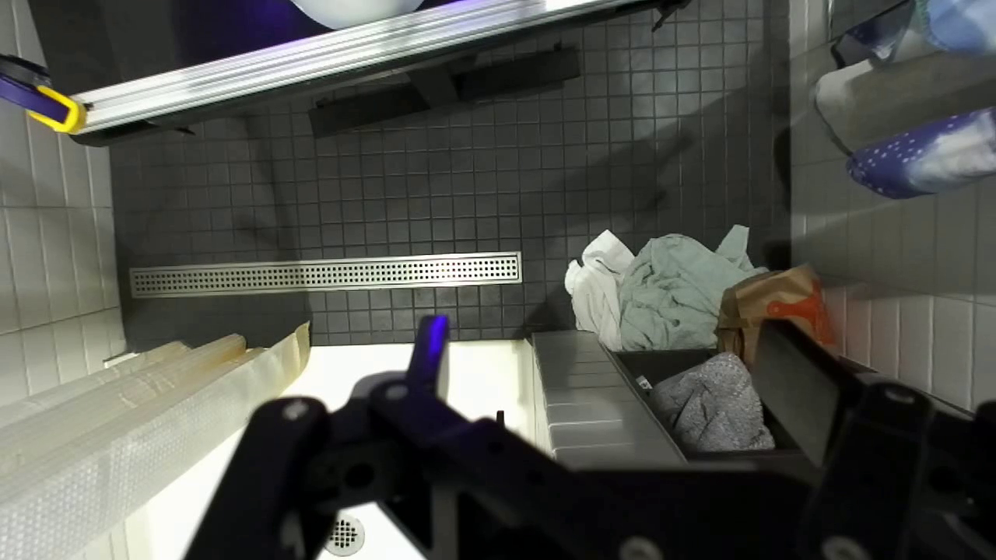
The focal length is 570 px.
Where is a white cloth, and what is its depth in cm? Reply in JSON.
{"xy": [593, 281], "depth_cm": 131.2}
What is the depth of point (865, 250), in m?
1.04
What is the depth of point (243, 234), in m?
1.37
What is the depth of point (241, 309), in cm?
138.5
